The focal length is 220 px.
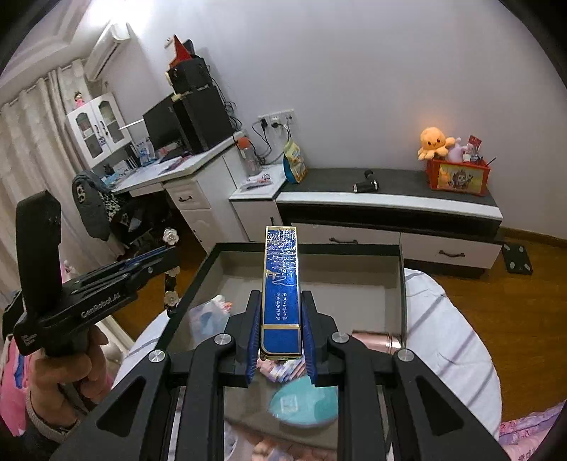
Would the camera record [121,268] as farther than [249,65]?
No

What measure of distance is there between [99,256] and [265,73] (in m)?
2.42

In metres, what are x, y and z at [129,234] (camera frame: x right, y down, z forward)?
(-1.266, -0.070, 1.538)

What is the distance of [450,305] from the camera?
20.8 centimetres

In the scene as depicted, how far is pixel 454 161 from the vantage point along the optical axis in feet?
2.32

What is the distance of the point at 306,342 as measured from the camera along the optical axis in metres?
0.09

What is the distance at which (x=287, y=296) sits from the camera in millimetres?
110

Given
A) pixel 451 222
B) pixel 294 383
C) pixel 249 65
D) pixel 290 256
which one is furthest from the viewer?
pixel 249 65

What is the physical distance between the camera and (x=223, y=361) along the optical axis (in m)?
0.07

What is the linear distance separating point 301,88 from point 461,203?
3.298ft

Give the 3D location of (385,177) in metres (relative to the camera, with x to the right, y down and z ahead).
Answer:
(0.565, -0.351, 1.030)

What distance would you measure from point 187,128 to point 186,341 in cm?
117.3

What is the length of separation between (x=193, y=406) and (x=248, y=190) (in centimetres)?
124.2

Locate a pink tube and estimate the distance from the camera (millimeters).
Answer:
(376, 340), 178 millimeters

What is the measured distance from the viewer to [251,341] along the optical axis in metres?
0.08

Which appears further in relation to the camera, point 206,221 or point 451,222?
point 206,221

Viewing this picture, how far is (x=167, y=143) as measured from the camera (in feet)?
4.64

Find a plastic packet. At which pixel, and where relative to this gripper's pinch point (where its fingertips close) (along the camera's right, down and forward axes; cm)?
(209, 316), offset (-6.9, 3.5, 7.0)

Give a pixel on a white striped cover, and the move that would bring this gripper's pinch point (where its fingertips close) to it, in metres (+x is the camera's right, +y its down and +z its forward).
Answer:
[450,340], offset (0.198, 0.077, 0.047)

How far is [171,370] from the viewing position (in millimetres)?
63
